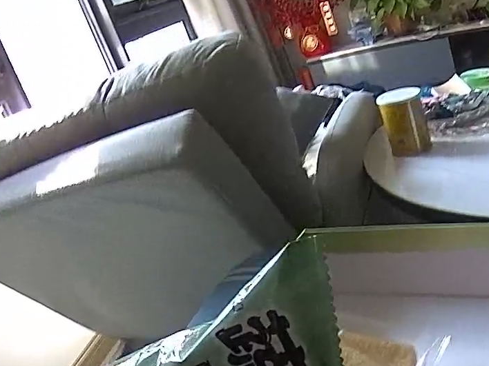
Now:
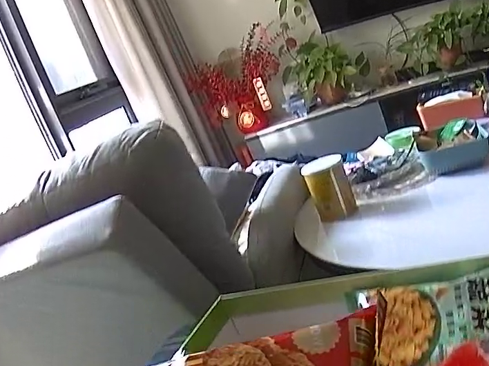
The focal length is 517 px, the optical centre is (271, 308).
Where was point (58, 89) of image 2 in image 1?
[116, 0]
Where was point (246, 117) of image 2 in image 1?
[310, 40]
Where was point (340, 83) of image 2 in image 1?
[409, 15]
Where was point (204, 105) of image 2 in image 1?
[266, 25]
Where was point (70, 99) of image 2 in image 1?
[128, 10]
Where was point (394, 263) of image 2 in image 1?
[469, 209]
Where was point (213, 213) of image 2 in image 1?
[287, 135]
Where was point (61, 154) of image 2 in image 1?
[117, 65]
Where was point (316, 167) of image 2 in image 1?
[392, 98]
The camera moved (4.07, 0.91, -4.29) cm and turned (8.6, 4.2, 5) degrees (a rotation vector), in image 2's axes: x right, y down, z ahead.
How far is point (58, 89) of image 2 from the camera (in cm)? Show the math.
In image 1: (116, 0)
Lens distortion: too large to triangulate
Depth by eye ≈ 192.8 cm
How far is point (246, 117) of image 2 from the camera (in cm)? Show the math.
In image 1: (310, 40)
Lens distortion: too large to triangulate
Depth by eye ≈ 243.0 cm
